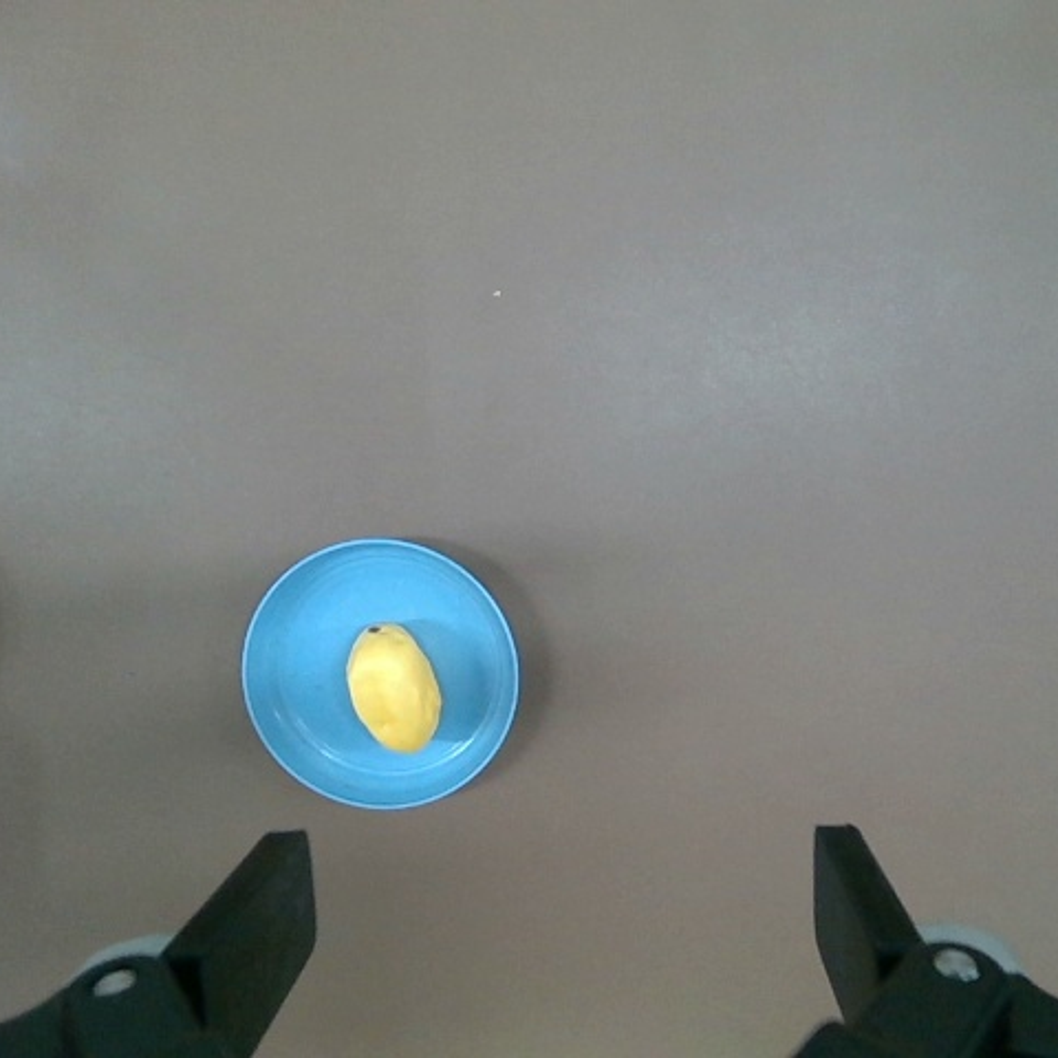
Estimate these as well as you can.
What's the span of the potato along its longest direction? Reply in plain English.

The length of the potato is about 3.5 inches.

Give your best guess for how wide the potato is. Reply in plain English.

The true width of the potato is 2.2 inches.

